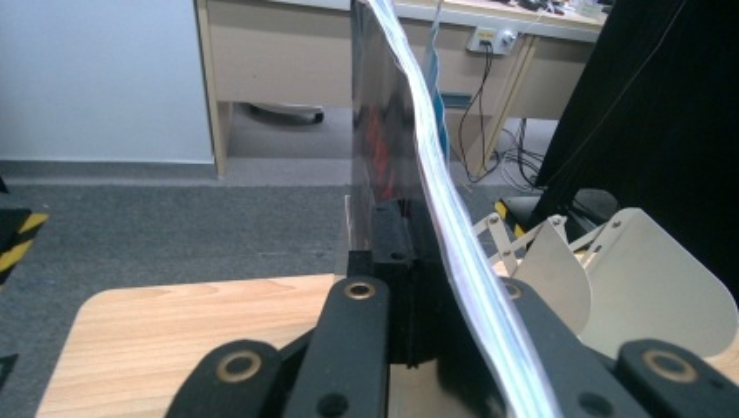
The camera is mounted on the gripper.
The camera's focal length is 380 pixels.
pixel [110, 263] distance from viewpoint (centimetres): 118
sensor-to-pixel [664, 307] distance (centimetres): 35
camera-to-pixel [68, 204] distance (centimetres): 133
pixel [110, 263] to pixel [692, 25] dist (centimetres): 195
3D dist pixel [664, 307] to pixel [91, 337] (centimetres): 55
